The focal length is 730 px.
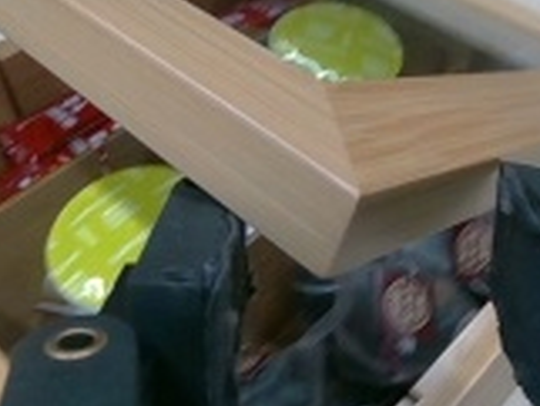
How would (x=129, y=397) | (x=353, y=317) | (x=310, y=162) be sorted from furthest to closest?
(x=353, y=317) > (x=310, y=162) > (x=129, y=397)

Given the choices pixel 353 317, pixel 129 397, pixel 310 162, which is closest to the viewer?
pixel 129 397

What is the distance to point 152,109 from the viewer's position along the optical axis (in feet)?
0.319

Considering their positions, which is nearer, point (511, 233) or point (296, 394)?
point (511, 233)

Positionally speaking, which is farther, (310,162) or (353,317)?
(353,317)

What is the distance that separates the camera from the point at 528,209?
8.2cm

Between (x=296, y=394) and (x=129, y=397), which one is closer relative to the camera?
(x=129, y=397)

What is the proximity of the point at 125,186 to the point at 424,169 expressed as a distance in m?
0.160

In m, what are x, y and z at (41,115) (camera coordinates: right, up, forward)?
(-0.093, 0.036, 0.301)

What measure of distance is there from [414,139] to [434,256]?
14.5 centimetres

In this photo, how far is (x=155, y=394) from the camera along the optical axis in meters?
0.071

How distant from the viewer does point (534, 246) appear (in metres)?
0.080

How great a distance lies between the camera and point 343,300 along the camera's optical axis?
22.8 cm

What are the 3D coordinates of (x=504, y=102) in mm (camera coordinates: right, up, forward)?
(46, 20, 138)

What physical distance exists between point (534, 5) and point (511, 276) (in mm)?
382

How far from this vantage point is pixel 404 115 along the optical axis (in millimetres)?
104

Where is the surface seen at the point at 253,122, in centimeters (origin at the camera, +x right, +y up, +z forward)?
(-0.2, 1.0, 8.6)

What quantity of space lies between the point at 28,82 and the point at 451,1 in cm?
18.1

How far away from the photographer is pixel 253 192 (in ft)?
0.297

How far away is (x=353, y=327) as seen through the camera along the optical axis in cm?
22.2

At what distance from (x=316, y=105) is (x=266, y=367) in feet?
0.518

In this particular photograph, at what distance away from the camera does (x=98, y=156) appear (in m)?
0.261

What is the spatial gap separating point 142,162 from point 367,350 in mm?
113
